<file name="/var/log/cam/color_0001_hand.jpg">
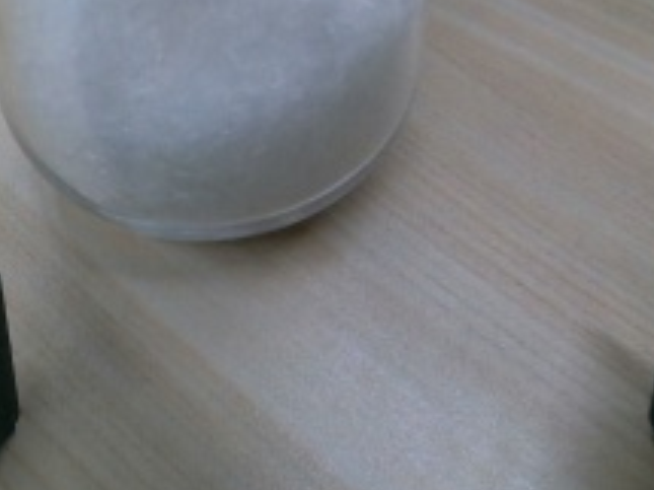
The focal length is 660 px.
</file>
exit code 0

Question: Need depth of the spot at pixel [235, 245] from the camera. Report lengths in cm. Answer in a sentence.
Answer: The depth at the spot at pixel [235, 245] is 12.8 cm.

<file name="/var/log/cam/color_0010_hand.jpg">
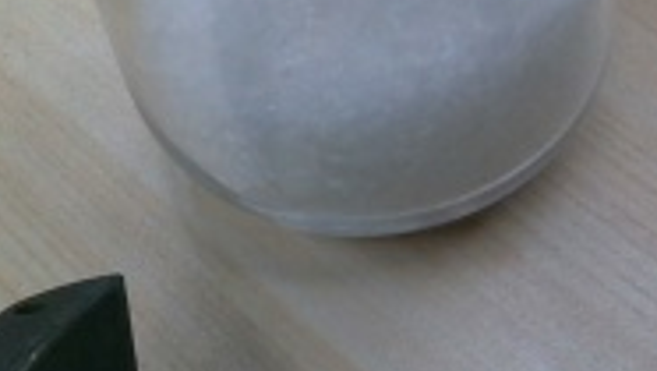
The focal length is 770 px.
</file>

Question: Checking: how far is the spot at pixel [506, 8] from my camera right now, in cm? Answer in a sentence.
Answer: Judging by eye, the spot at pixel [506, 8] is 9.6 cm from the camera.

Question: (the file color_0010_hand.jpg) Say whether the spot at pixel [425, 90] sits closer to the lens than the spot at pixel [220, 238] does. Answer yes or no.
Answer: yes

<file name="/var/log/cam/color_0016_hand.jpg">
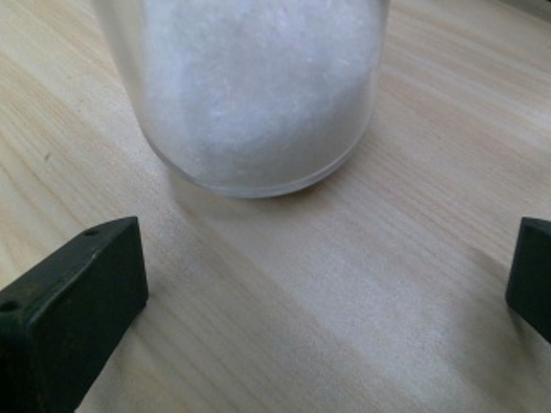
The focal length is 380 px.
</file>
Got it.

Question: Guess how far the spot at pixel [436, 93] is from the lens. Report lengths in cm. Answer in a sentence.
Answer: The distance between the lens and the spot at pixel [436, 93] is 15.0 cm.

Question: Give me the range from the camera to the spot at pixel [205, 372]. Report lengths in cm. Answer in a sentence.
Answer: The estimated depth of the spot at pixel [205, 372] from the camera is 10.4 cm.

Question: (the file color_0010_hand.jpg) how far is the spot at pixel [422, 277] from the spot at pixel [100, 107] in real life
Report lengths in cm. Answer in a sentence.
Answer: The spot at pixel [100, 107] and the spot at pixel [422, 277] are 7.0 cm apart.

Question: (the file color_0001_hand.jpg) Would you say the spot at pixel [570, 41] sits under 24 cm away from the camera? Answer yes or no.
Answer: yes

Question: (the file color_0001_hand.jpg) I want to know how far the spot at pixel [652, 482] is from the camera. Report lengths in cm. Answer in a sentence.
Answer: The distance between the lens and the spot at pixel [652, 482] is 11.3 cm.

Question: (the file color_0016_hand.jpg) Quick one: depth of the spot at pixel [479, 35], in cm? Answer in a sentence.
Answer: Measured from the camera, the spot at pixel [479, 35] is 16.5 cm away.

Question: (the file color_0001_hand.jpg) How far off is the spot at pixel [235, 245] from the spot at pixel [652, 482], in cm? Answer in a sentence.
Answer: In the real scene, the spot at pixel [652, 482] and the spot at pixel [235, 245] are separated by 8.3 cm, point to point.

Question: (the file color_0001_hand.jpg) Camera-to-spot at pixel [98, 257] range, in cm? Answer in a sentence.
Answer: The spot at pixel [98, 257] appears at a camera distance of 12.5 cm.

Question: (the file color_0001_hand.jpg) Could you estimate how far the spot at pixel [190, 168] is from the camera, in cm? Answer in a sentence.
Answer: Seen from the camera, the spot at pixel [190, 168] lies at a depth of 10.3 cm.

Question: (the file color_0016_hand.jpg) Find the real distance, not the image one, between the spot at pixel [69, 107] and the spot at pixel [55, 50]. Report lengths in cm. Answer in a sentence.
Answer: Between the spot at pixel [69, 107] and the spot at pixel [55, 50], the distance is 3.7 cm.

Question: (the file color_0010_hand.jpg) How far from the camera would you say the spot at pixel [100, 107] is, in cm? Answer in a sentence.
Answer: The distance from the camera to the spot at pixel [100, 107] is 15.2 cm.

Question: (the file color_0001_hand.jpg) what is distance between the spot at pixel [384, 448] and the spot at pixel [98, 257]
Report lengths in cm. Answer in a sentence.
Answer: The spot at pixel [98, 257] lies at a distance from the spot at pixel [384, 448] of about 6.4 cm.

